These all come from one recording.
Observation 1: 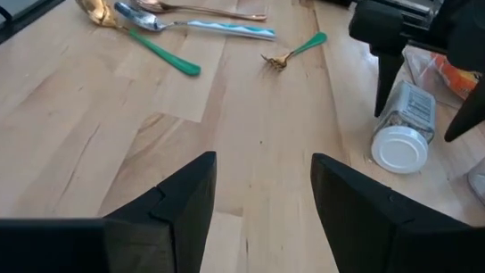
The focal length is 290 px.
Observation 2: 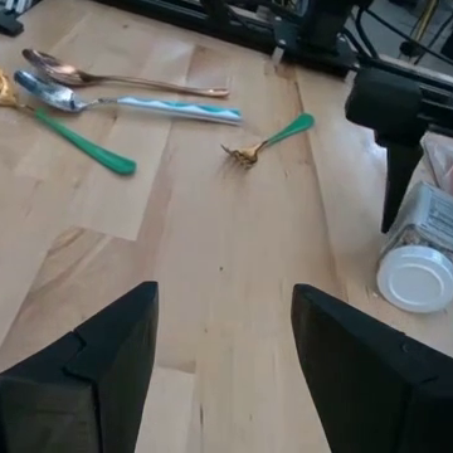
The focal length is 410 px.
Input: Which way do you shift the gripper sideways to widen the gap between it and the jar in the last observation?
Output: left
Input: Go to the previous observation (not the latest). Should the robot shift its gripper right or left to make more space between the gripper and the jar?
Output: left
